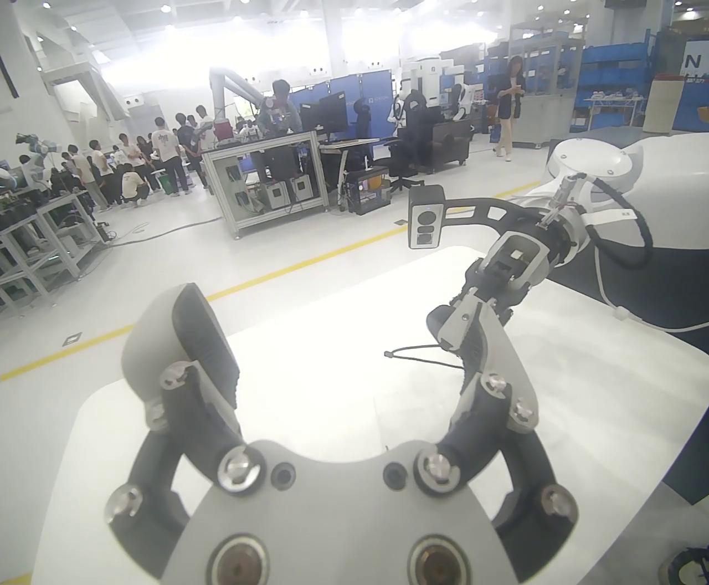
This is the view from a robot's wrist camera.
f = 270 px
(1) Need the farther of pixel (x=223, y=293) and pixel (x=88, y=80) from the camera.
Solution: pixel (x=88, y=80)
(2) Looking at this photo, what's the depth of pixel (x=338, y=278)? Answer in meters. Number only.
Solution: 2.08
(3) depth of pixel (x=97, y=138) relative to pixel (x=381, y=397), how much more
Answer in meters. Number only.
Solution: 4.35
(4) Where along the depth axis is pixel (x=394, y=15), counting from the camera? Answer in meters. Number only.
Solution: 5.37
(5) Depth to pixel (x=220, y=122), please. Answer in meters. Number only.
Solution: 2.89
(6) Estimate the true distance between pixel (x=338, y=278) and pixel (x=394, y=15). Answer in meters. Number only.
Solution: 6.87
